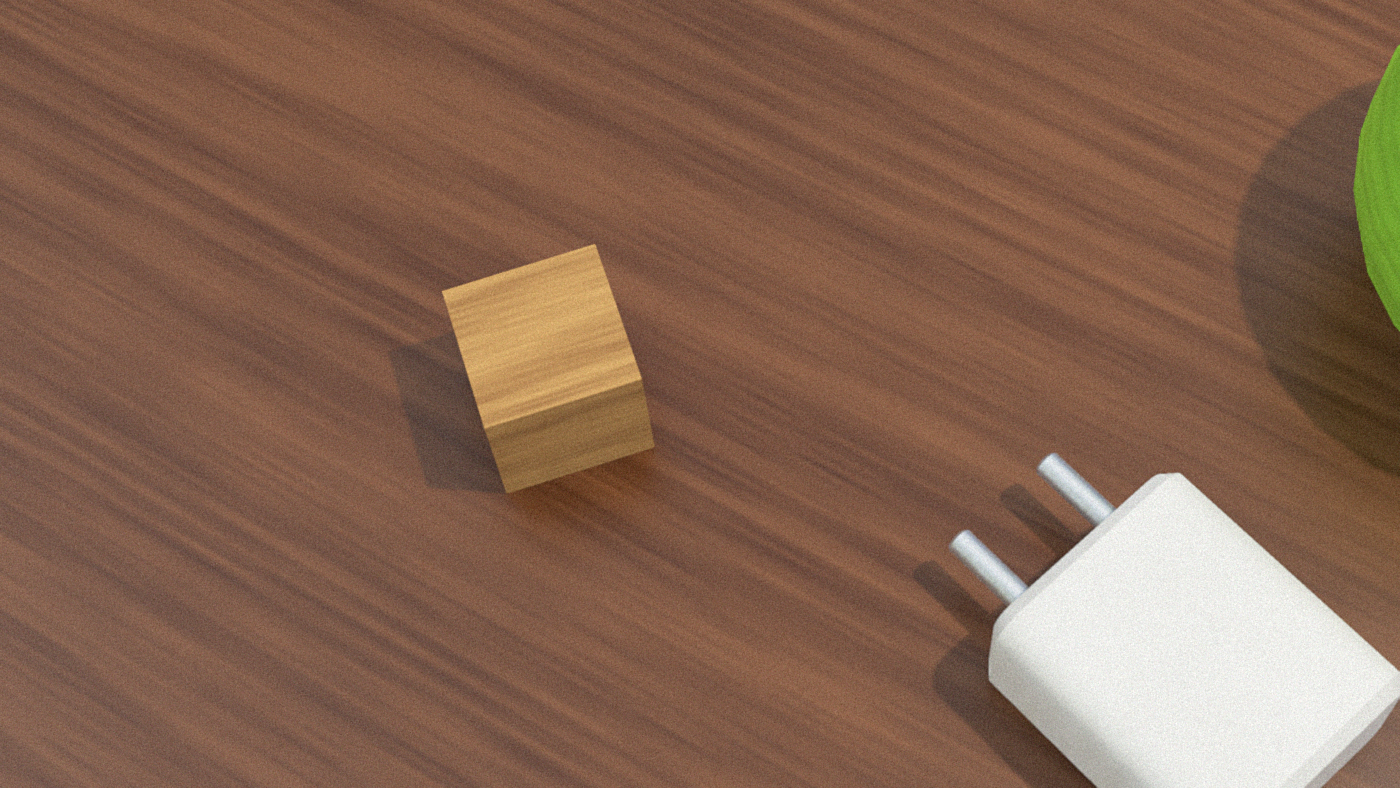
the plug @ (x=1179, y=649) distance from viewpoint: 13.3 inches
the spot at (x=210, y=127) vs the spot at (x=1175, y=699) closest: The spot at (x=1175, y=699)
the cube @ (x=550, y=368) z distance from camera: 14.4 inches
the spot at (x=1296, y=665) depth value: 13.2 inches
